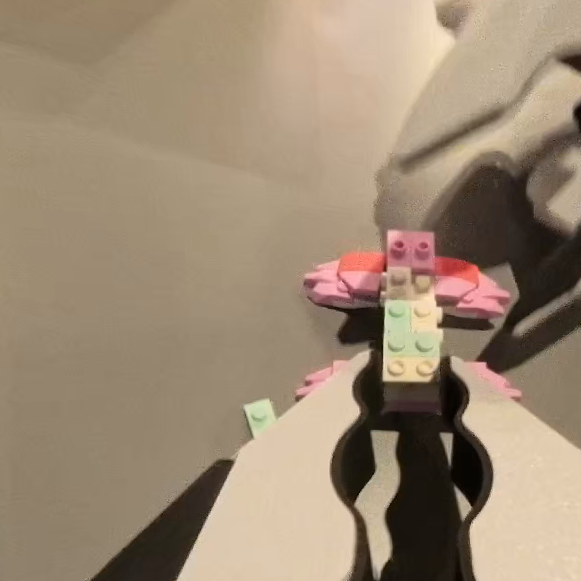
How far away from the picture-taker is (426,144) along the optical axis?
121mm

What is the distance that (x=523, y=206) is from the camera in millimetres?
214

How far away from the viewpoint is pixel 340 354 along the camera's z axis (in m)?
0.177

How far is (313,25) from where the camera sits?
278mm

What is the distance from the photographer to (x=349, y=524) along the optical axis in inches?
2.97

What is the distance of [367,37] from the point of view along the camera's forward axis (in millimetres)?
274

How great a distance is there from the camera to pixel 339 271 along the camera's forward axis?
0.592ft

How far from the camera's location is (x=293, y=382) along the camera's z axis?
0.172 metres

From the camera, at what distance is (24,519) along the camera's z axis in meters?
0.151
